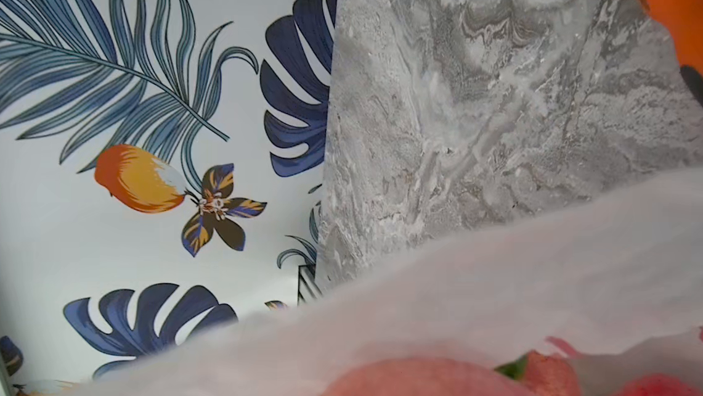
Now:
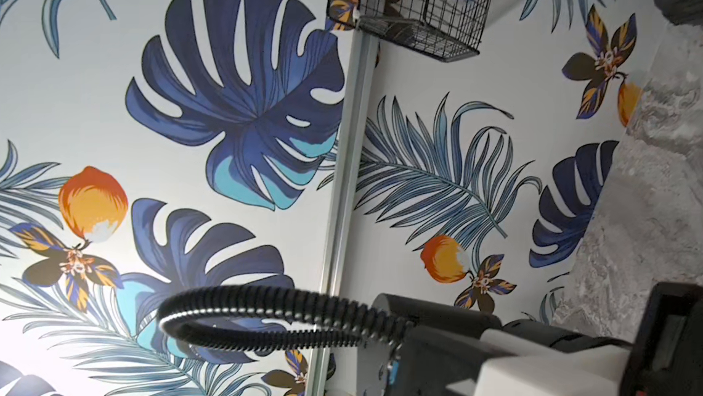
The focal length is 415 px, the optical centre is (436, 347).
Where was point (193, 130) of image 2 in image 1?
out of view
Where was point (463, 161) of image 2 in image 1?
[108, 26]
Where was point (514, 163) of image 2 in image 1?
[199, 27]
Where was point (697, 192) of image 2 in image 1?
[405, 52]
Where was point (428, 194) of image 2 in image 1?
[66, 82]
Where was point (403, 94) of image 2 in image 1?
out of view
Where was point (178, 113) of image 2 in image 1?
out of view
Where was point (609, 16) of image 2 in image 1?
out of view
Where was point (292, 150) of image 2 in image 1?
out of view
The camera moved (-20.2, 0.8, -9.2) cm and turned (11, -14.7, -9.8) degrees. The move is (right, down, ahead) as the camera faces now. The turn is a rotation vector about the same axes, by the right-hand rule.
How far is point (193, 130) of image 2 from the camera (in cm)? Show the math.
In image 1: out of view, so can't triangulate
Estimated depth: about 53.4 cm
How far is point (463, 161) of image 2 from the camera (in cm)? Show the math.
In image 1: (108, 26)
Lens distortion: small, but non-square pixels can throw off triangulation
Estimated depth: about 62.8 cm
